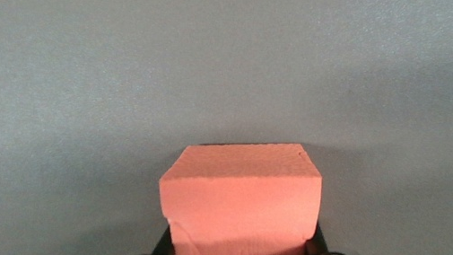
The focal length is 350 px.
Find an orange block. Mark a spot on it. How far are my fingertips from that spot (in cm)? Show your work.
Where the fingertips would meet: pixel (245, 228), depth ≈ 16.4 cm
Orange block: pixel (241, 204), depth ≈ 12.6 cm
Ahead = object depth - fingertip depth = 12.6 - 16.4 = -3.8 cm
Right of the fingertips ≈ 0.1 cm
Down from the fingertips ≈ -2.3 cm
Distance = √(ahead² + right² + down²) = √((-3.8)² + 0.1² + (-2.3)²) = 4.4 cm
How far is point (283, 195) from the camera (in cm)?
12.6
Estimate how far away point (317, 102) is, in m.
0.179
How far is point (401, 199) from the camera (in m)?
0.178
